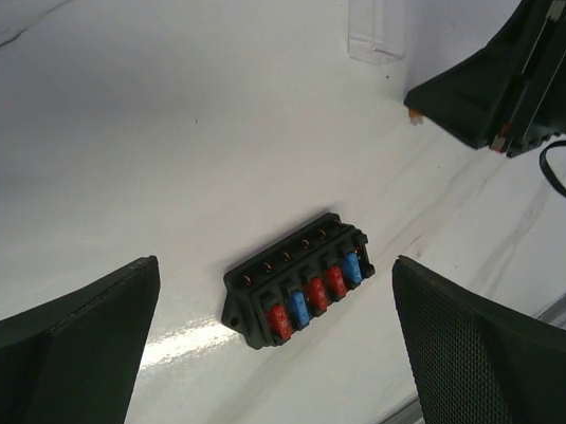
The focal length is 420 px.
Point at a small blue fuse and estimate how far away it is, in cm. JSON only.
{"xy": [297, 306], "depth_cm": 22.8}
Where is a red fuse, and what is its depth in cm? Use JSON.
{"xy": [278, 321], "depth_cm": 22.3}
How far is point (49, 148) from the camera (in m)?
0.18
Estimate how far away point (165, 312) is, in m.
0.22
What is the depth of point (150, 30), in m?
0.20
